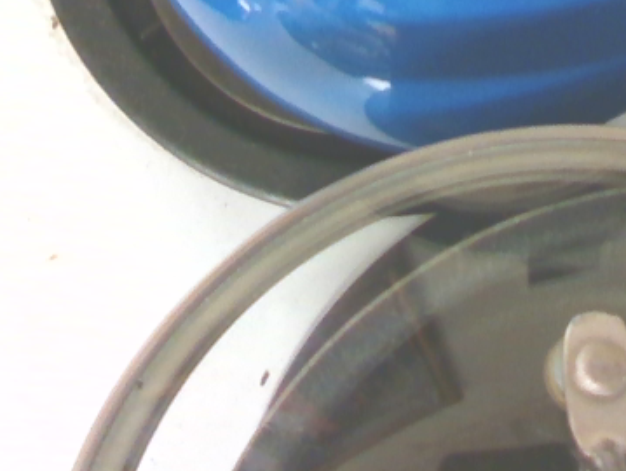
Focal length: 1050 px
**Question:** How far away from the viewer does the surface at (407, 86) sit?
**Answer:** roughly 212 millimetres

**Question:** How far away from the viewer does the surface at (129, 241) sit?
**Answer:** roughly 291 millimetres

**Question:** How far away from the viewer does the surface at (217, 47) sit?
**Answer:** roughly 227 millimetres

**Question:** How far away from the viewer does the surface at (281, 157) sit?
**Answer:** roughly 287 millimetres

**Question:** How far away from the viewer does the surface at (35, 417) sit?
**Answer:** roughly 289 millimetres

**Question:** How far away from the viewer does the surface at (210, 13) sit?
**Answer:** roughly 216 millimetres

